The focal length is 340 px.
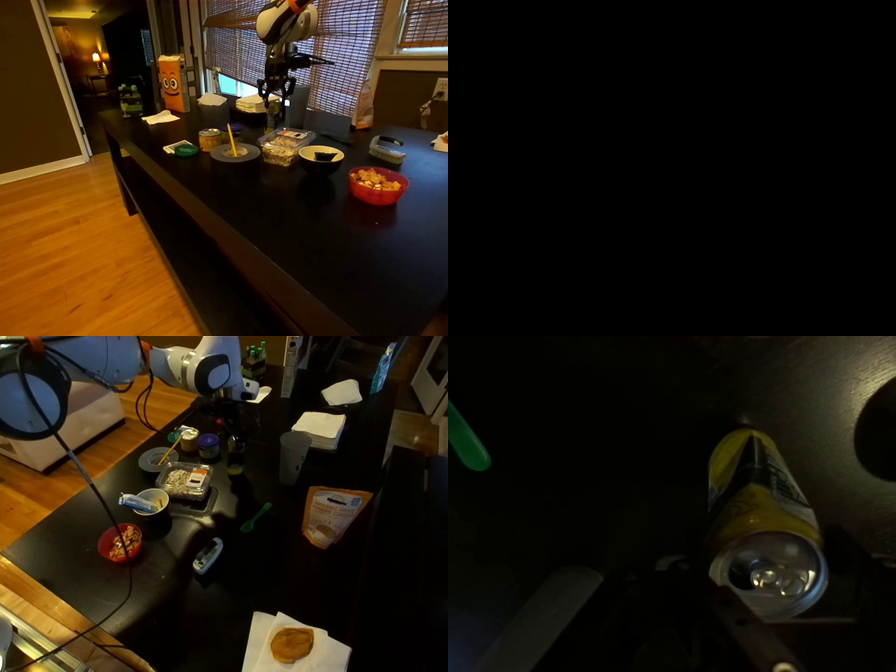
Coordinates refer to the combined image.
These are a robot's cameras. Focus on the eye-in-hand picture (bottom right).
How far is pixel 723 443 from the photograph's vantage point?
0.251 m

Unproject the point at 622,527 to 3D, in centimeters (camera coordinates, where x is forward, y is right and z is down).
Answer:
(30.8, -4.3, 2.1)

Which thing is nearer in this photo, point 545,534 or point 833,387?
point 833,387

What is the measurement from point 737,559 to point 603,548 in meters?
0.191

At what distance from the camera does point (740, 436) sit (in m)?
0.241

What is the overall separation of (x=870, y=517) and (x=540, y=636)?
0.920ft

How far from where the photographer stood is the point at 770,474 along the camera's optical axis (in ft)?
0.605

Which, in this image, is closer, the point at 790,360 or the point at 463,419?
the point at 790,360

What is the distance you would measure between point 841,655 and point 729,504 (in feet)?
0.320

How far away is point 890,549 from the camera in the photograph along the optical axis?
0.299 meters

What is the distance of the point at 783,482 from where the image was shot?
0.603ft

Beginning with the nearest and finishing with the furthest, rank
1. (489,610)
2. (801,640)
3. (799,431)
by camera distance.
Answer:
(801,640)
(799,431)
(489,610)

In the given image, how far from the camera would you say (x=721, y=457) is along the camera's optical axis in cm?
24.2

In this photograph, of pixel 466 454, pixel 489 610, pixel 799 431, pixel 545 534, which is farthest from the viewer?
pixel 489 610

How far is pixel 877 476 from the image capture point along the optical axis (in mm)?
269

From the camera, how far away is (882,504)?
28.0 centimetres

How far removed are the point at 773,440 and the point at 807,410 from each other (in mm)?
33

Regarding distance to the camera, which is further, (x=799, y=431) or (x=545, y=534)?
(x=545, y=534)

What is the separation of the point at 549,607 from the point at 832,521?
0.246 meters

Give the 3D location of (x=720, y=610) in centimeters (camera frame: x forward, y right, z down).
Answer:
(9.1, 1.3, 2.8)

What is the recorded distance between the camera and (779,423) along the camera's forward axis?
25.6 cm

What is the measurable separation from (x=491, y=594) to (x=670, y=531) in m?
0.192

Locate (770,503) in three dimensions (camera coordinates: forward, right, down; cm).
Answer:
(15.8, 4.7, 0.0)
